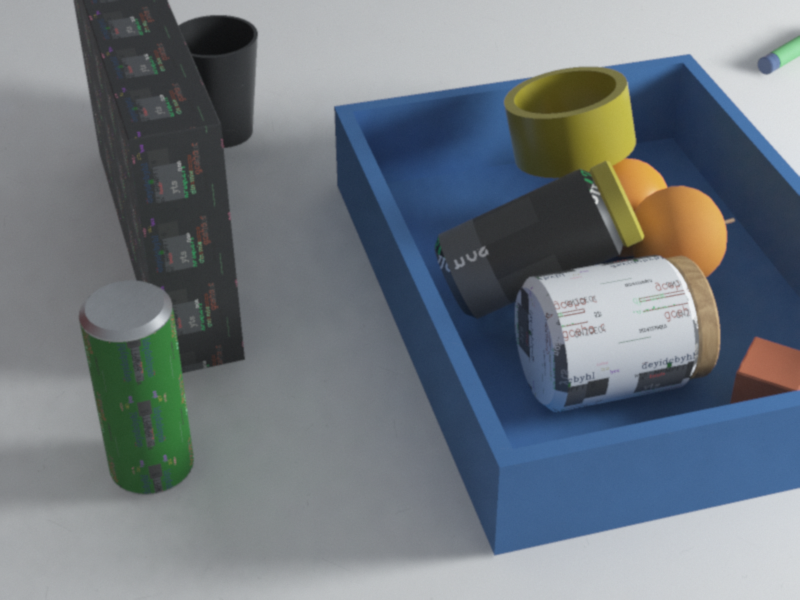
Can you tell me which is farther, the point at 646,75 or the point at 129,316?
the point at 646,75

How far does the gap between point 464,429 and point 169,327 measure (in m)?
0.188

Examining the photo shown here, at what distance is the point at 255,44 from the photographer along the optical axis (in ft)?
3.640

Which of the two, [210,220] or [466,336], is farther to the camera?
[466,336]

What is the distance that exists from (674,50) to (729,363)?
441 millimetres

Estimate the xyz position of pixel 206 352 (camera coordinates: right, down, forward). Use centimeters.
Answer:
(-13.1, 3.6, 93.0)

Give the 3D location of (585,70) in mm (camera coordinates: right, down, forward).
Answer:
(141, -174, 1037)

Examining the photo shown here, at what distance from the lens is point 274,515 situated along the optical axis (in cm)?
83.5

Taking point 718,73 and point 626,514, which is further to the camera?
point 718,73

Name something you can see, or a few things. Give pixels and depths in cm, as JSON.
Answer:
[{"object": "cup", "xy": [226, 70], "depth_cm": 109.8}, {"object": "box", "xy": [165, 169], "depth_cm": 83.1}]

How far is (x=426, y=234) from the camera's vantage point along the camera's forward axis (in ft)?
3.452

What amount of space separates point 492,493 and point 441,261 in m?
0.191

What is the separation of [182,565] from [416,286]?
0.231 metres

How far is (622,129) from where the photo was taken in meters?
0.995

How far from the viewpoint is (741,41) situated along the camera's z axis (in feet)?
4.237

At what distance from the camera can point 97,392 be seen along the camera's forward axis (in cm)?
80.1

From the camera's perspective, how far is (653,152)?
3.739ft

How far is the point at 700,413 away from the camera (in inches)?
31.32
